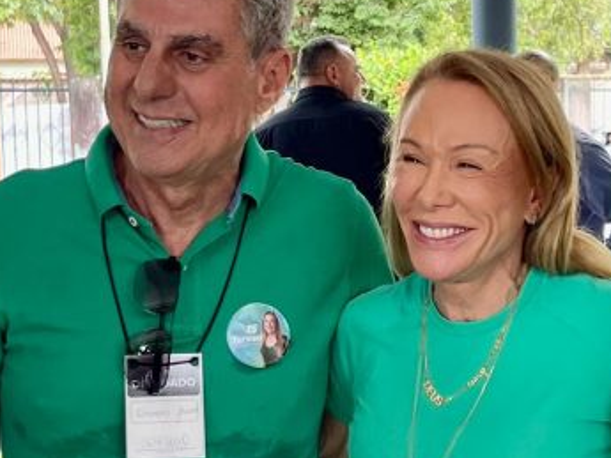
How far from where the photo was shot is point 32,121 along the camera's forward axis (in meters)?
17.8

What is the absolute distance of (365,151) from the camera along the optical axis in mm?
5299

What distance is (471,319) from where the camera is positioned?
1594 mm

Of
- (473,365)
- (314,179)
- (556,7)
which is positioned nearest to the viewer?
(473,365)

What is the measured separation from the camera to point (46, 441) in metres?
1.67

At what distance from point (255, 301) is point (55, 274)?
0.76 feet

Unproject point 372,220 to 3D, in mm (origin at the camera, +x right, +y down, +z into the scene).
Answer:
(87, -11, 1851)

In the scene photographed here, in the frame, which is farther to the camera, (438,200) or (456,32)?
(456,32)

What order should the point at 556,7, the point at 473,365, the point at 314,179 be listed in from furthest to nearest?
the point at 556,7 > the point at 314,179 > the point at 473,365

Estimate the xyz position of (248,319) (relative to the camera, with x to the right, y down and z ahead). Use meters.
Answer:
(-0.07, 0.11, 1.71)

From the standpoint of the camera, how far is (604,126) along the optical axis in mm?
16609

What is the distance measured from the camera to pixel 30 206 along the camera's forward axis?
5.71 feet

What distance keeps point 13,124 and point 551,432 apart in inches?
655

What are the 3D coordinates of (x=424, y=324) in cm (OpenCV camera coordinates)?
(13, 11, 162)

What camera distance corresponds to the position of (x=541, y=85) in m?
1.63

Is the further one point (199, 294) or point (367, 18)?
point (367, 18)

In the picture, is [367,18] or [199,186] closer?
[199,186]

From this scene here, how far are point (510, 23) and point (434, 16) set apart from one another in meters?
12.0

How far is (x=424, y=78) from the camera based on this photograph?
167 centimetres

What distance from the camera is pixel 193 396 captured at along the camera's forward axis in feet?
5.40

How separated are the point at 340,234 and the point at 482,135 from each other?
11.2 inches

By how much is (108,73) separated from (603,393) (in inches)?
27.7

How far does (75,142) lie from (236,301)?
15619mm
